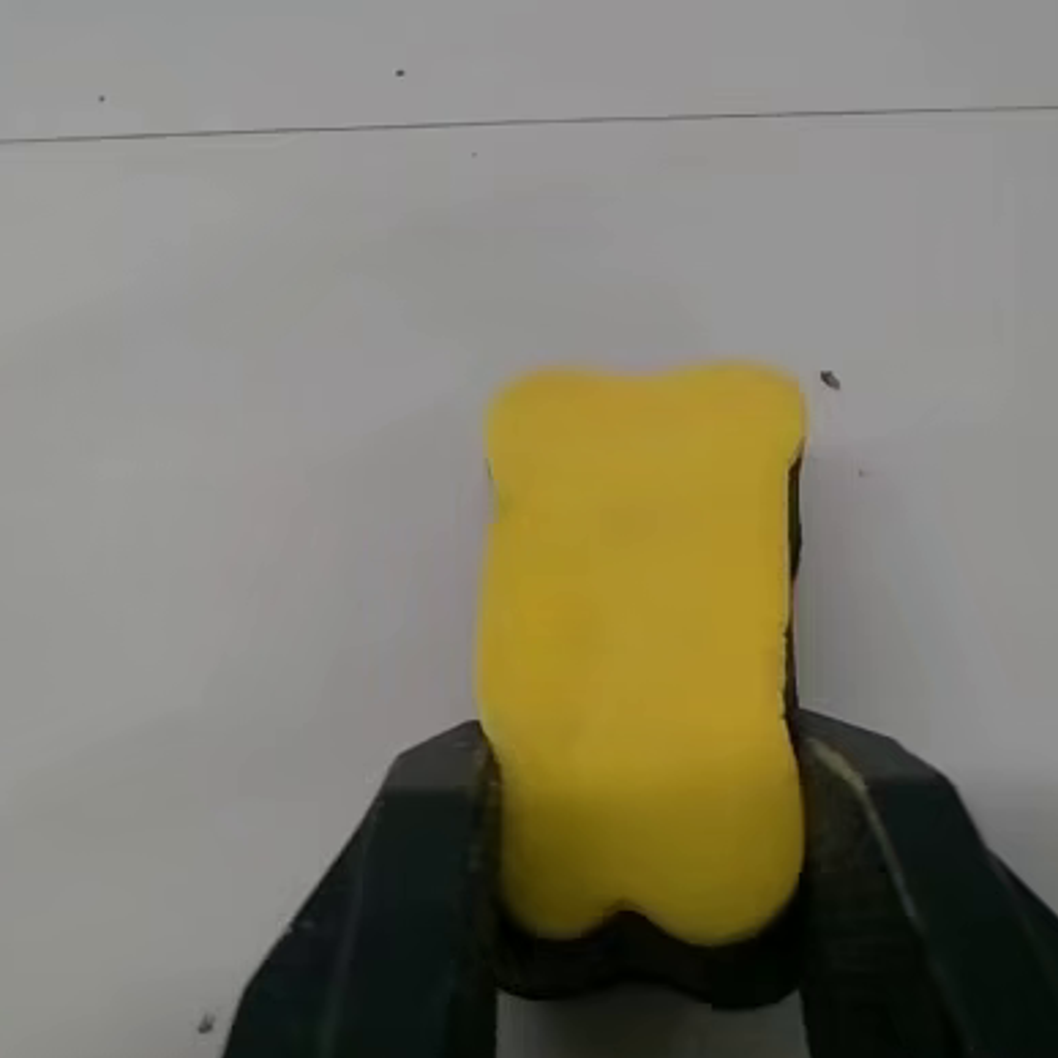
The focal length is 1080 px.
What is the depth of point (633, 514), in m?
0.100
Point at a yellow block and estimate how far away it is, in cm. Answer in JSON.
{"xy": [642, 655], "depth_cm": 9.2}
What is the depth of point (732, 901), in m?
0.081
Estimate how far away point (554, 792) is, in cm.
8.6
